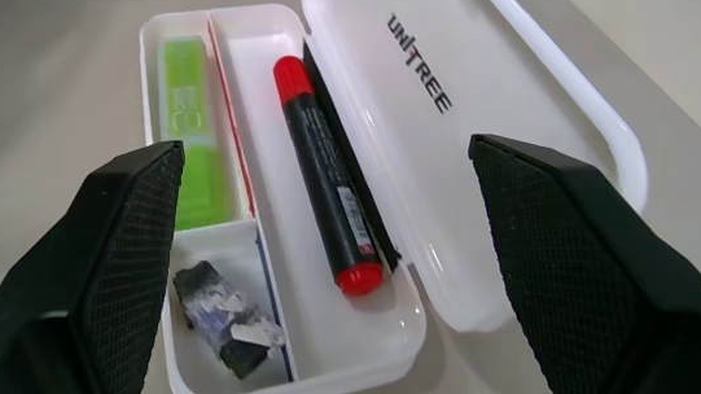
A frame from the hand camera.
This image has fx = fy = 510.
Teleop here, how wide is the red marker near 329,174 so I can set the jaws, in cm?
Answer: 1.6 centimetres
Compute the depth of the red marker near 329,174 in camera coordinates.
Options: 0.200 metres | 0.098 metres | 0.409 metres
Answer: 0.200 metres
